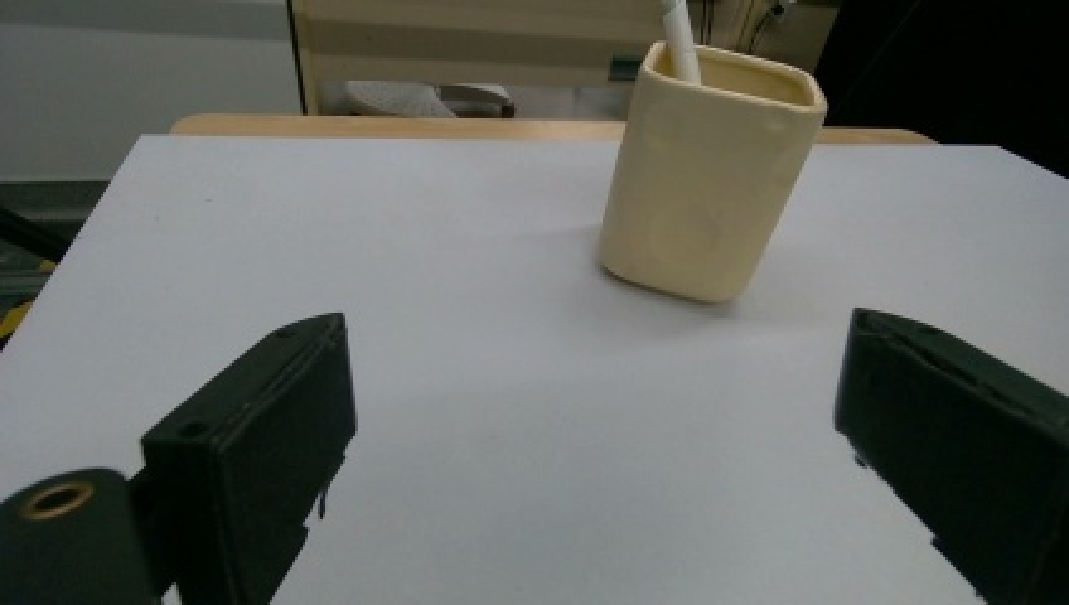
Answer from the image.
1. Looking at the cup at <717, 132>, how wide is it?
about 7.9 centimeters
